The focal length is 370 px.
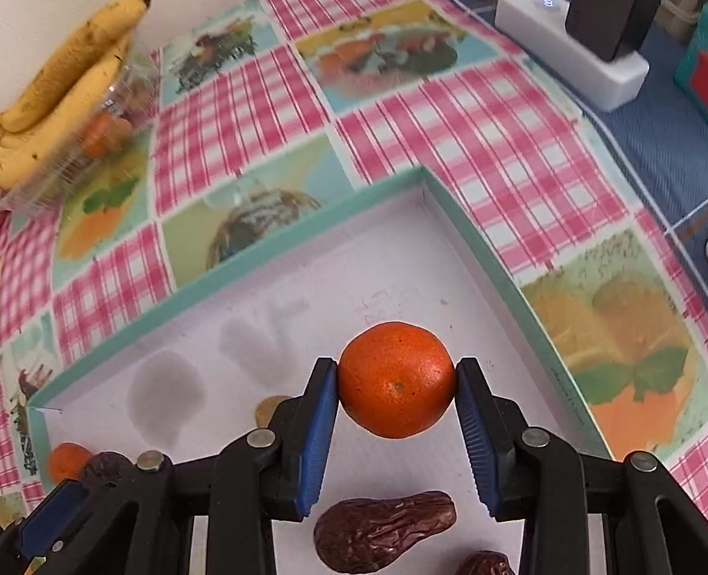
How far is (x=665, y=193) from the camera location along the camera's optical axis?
0.496 feet

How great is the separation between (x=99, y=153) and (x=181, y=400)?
0.22 m

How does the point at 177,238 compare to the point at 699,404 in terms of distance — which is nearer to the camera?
the point at 699,404

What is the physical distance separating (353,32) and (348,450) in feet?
0.91

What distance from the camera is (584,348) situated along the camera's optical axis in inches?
5.66

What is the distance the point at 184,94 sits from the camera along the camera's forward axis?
260 mm

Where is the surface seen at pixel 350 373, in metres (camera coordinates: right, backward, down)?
(-0.001, -0.114, 0.027)

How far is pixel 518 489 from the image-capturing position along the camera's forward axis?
6.3 centimetres

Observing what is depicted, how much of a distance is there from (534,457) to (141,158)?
0.29 meters

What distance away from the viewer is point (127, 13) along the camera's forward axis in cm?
18.7

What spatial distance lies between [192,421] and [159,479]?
0.12m

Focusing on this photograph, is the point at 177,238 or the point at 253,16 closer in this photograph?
the point at 177,238

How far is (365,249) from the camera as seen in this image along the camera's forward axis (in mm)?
177

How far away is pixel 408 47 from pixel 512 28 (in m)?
0.08

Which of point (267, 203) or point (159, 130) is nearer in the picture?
point (267, 203)

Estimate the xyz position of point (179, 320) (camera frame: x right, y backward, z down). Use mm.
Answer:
(-90, -177, 17)

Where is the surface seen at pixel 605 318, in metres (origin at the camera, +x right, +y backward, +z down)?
(0.116, -0.145, 0.016)

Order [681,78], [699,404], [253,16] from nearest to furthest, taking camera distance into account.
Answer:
[699,404], [681,78], [253,16]

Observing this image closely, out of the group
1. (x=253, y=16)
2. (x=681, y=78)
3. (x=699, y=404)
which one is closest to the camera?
(x=699, y=404)

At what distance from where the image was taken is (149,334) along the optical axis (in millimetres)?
176

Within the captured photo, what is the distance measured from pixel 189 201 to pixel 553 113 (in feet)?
0.72

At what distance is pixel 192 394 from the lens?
17.5 centimetres

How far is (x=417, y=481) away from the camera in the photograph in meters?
0.14
